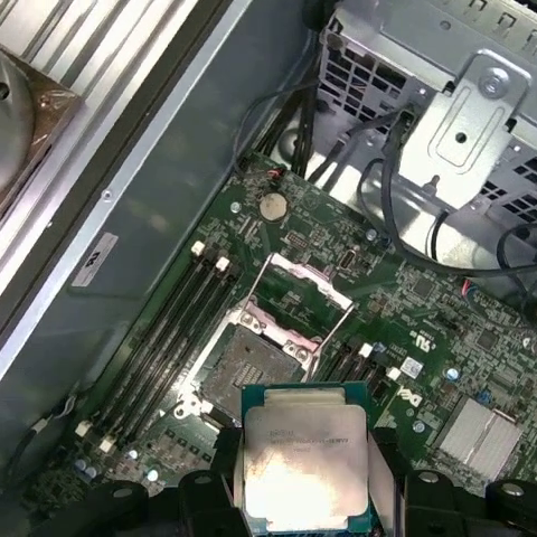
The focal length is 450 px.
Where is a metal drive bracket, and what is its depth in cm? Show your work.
Pixel: (454, 148)
Edge pixels: (426, 192), (506, 63)
Size in the image = sqrt((506 - 426)**2 + (192 - 63)**2) = 152 px
True size ~ 8.7 cm
Depth = focal length * true size / size in the image = 450 * 8.7 / 152 = 25.8 cm
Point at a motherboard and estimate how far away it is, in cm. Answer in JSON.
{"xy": [285, 290], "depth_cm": 32.2}
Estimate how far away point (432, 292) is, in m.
0.320
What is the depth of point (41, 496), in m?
0.314
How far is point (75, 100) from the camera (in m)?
0.347
